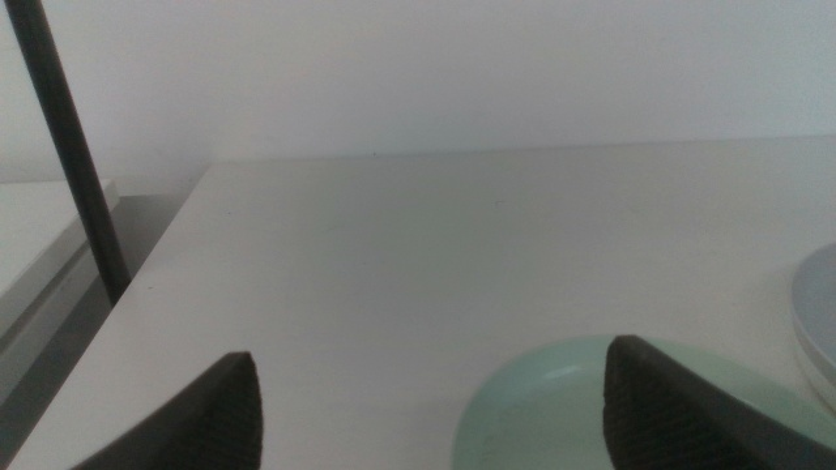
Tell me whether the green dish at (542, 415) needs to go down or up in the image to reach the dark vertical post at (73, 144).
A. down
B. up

B

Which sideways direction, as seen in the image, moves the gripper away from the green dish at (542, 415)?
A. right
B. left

B

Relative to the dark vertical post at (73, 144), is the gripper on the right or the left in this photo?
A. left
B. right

B

